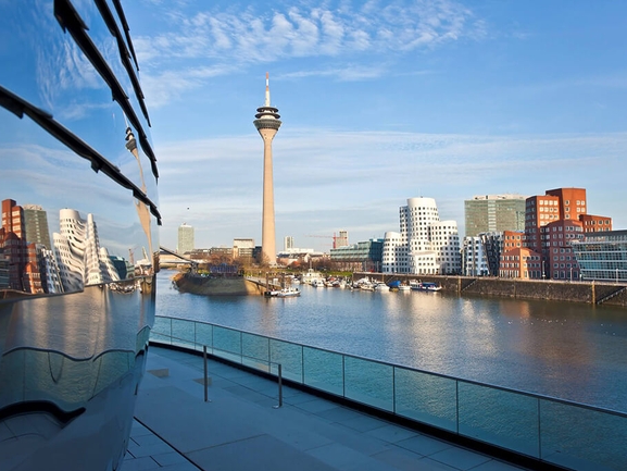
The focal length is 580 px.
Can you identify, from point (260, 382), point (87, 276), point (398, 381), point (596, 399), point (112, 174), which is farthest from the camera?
point (596, 399)

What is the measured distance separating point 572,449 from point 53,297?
7.25m

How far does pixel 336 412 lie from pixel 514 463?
301 cm

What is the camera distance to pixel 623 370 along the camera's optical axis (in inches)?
1057

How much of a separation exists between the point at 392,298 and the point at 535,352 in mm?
42961

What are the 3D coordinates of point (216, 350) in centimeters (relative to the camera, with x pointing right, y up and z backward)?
(-225, -268, -1352)

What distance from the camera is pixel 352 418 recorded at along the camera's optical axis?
30.3 feet

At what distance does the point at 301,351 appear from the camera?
35.9 feet

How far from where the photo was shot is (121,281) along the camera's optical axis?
217 centimetres

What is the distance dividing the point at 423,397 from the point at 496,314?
4588 cm

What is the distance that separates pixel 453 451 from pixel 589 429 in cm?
168

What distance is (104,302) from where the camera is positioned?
1941 mm

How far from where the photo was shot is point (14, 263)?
1.22m

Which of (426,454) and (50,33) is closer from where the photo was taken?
(50,33)

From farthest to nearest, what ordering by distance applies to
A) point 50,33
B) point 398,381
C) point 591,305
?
point 591,305 > point 398,381 > point 50,33

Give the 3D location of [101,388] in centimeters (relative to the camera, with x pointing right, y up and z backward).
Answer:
(-71, -51, -193)

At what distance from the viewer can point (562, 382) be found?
2438 centimetres

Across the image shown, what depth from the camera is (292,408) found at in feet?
31.6

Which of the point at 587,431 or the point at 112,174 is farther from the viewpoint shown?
the point at 587,431

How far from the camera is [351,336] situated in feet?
122

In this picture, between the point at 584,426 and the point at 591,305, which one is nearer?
the point at 584,426

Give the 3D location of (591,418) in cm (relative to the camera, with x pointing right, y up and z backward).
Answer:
(334, -219, -711)

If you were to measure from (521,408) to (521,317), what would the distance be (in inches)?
1777
